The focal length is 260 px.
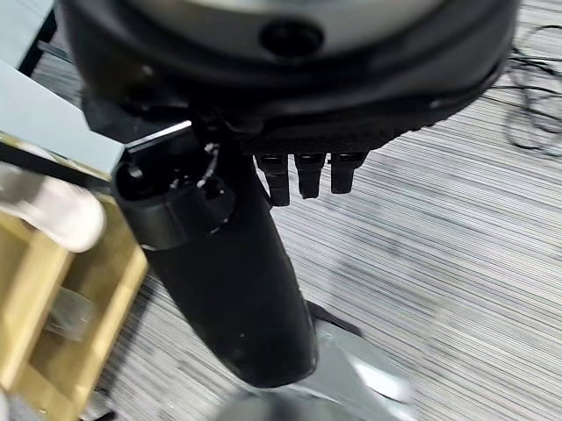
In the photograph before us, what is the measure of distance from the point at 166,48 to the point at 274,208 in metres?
0.604

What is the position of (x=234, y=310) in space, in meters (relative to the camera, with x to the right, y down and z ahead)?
(-0.013, 0.025, 0.074)

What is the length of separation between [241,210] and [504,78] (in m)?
0.755

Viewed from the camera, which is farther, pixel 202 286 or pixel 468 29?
pixel 202 286

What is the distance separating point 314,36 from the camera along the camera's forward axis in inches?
1.73

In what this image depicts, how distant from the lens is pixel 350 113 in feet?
0.180

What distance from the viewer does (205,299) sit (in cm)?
7.0

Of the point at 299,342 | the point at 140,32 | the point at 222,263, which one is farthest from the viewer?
the point at 299,342

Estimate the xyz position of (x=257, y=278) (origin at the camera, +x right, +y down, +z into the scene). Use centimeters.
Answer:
(-0.6, 1.6, 7.2)

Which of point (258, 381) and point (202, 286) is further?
point (258, 381)

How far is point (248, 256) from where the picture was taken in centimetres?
6.9

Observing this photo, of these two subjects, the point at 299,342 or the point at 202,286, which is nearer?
the point at 202,286

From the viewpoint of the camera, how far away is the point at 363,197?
1.971 feet

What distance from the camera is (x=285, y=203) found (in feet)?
0.477

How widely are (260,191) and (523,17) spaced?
847 mm

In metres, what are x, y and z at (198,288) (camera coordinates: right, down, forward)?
(-0.021, 0.018, 0.068)

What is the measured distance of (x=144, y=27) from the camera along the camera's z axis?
4.2cm

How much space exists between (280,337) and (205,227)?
4.9cm

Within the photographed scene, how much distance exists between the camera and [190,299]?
6.9 cm

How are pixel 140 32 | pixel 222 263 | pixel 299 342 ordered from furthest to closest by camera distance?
pixel 299 342
pixel 222 263
pixel 140 32

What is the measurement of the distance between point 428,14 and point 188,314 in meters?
0.083

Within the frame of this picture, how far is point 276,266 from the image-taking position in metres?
0.076
